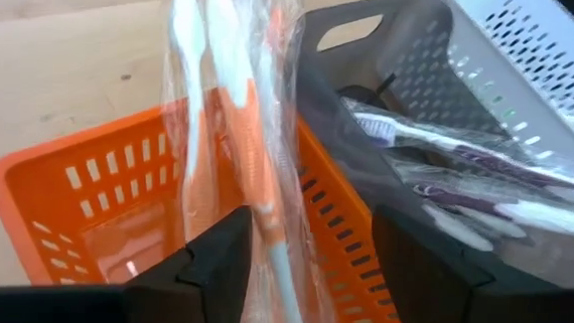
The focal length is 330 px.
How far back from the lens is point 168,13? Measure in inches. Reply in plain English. Roughly 8.6 inches.
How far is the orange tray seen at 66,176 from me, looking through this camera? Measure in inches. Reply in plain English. Looks like 4.5 inches.
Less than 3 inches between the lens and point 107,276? no
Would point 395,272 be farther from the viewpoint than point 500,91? no
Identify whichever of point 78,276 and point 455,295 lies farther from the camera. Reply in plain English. Point 78,276 lies farther out.
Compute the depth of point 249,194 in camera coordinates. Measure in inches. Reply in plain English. Point 249,194 sits about 4.7 inches away.
